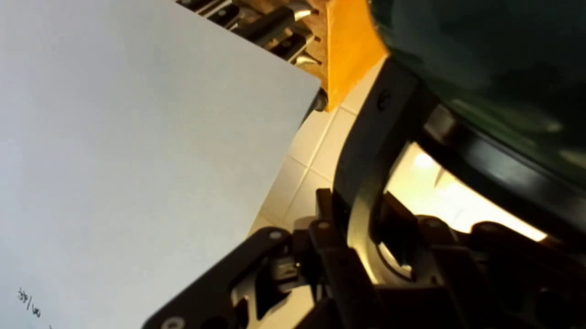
Question: Depth order question: does the spot at column 340, row 16 come after the spot at column 306, row 150 going away from the camera? Format: JSON
Answer: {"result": false}

Question: Which is more close to camera, the spot at column 338, row 34 or the spot at column 279, row 95? Format: JSON
Answer: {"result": "spot at column 279, row 95"}

Question: does the spot at column 315, row 178 sit further than 1200 millimeters away from the lens
Format: JSON
Answer: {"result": false}

Question: The spot at column 244, row 257 — depth, in mm? Roughly is fine. Format: JSON
Answer: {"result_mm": 105}

Question: Depth of the spot at column 431, row 220 from the viewer, in mm? Roughly is fine. Format: JSON
Answer: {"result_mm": 129}

Question: I'm wondering how far the spot at column 279, row 95 is from the spot at column 244, row 257. [mm] Roughly is fine. Format: JSON
Answer: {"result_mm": 84}

Question: How far is the spot at column 315, row 178 located from the spot at column 340, row 16, in mm? Roughly is fine. Format: JSON
Answer: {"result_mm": 337}

